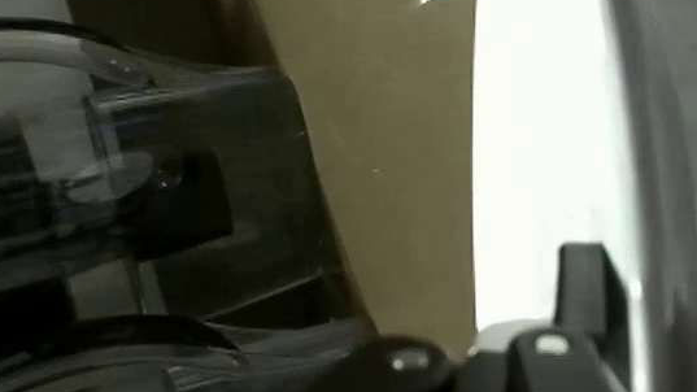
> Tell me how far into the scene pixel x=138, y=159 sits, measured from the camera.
~60.4 cm
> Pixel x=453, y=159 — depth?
~40.2 cm
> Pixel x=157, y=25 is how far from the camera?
~79.2 cm
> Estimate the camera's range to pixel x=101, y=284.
~61.9 cm
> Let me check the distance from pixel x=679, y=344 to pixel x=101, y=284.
~52.8 cm
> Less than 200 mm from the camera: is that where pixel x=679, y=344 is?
yep
